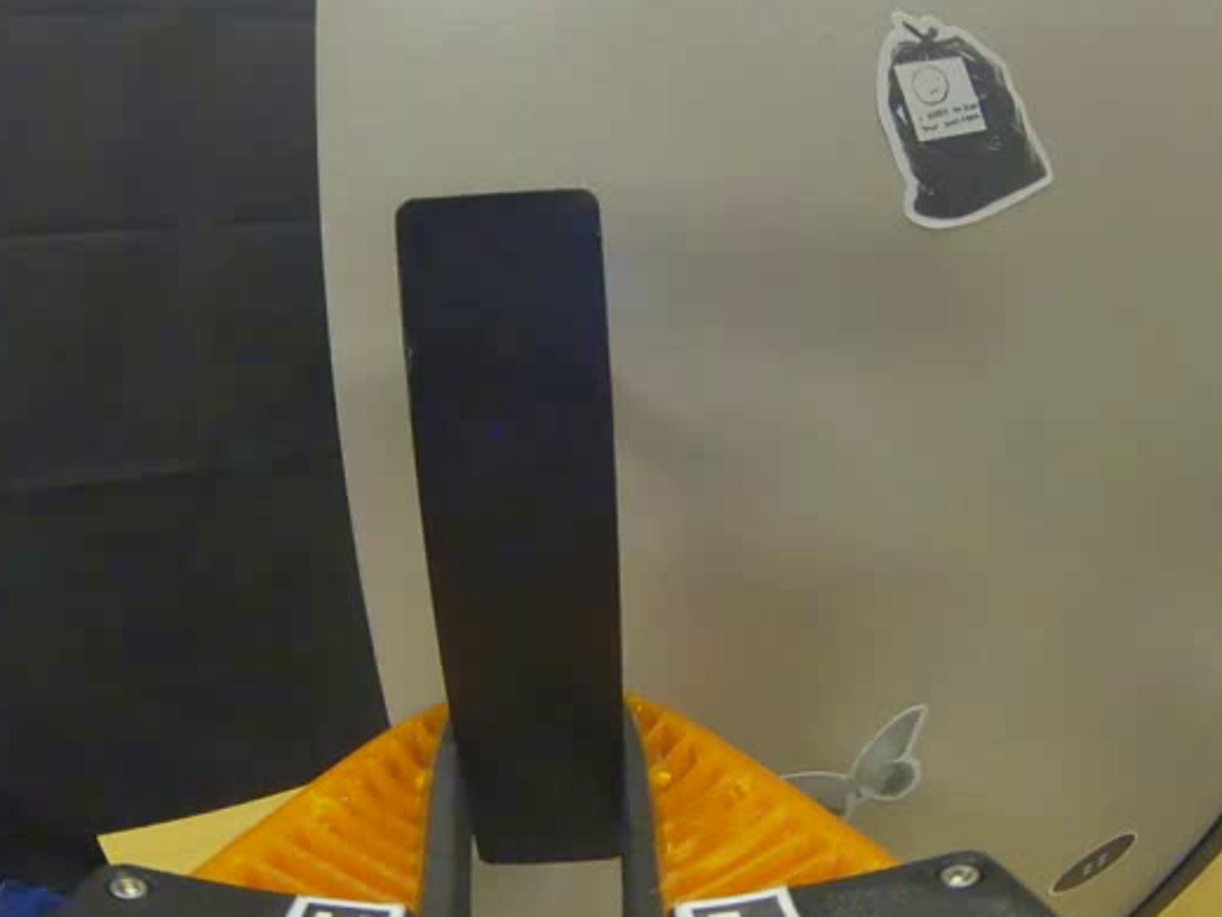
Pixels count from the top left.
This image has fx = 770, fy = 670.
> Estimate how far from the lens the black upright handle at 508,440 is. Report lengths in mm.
~116 mm
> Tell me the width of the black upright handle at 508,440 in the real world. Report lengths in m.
~0.030 m
